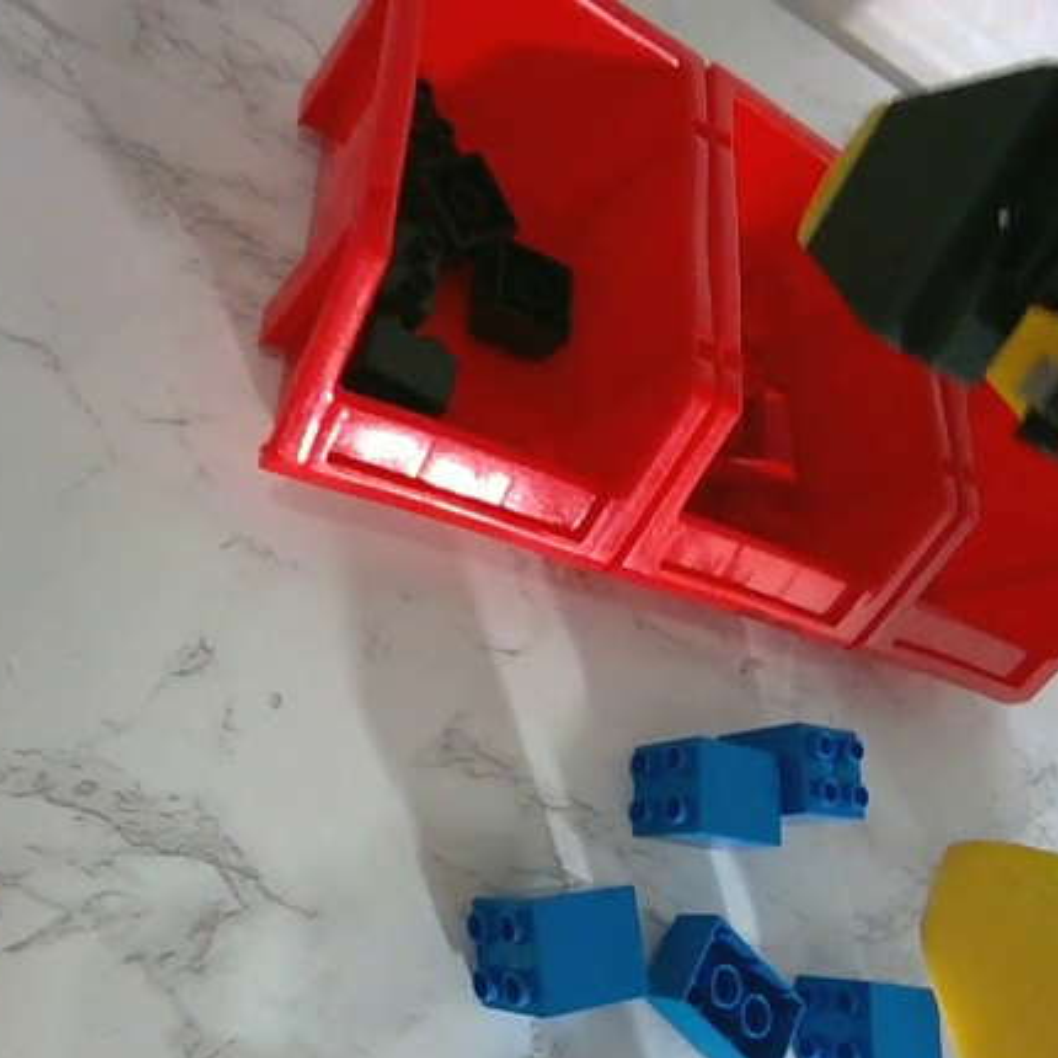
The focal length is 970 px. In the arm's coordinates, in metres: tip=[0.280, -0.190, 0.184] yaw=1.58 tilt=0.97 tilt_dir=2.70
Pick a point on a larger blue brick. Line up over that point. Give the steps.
Larger blue brick: at (552, 953)
Spot straight below the gripper: (63, 893)
Gap right in the picture ≈ 0.125 m
Gap up in the picture ≈ -0.013 m
Picture right, in the arm's axes = (cos(yaw), sin(yaw)) = (cos(1.58), sin(1.58)) = (-0.009, 1.000)
Picture up, in the arm's axes = (-sin(yaw), cos(yaw)) = (-1.000, -0.009)
Move = gap right × picture right + gap up × picture up = 0.125 × (-0.009, 1.000) + (-0.013) × (-1.000, -0.009) = (0.012, 0.125) m
Goal = tip + move = (0.280, -0.190) + (0.012, 0.125) = (0.292, -0.065) m
Length of the move = √(0.012² + 0.125²) = 0.126 m
Lined up before moving (within 0.02 m)? 0.126 ≥ 0.02, so no
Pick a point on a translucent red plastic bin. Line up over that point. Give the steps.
Translucent red plastic bin: at (712, 330)
Spot straight below the gripper: (63, 893)
Gap right in the picture ≈ 0.154 m
Gap up in the picture ≈ 0.168 m
Picture right, in the arm's axes = (cos(yaw), sin(yaw)) = (cos(1.58), sin(1.58)) = (-0.009, 1.000)
Picture up, in the arm's axes = (-sin(yaw), cos(yaw)) = (-1.000, -0.009)
Move = gap right × picture right + gap up × picture up = 0.154 × (-0.009, 1.000) + 0.168 × (-1.000, -0.009) = (-0.169, 0.152) m
Goal = tip + move = (0.280, -0.190) + (-0.169, 0.152) = (0.111, -0.038) m
Length of the move = √((-0.169)² + 0.152²) = 0.227 m
Lined up before moving (within 0.02 m)? 0.227 ≥ 0.02, so no
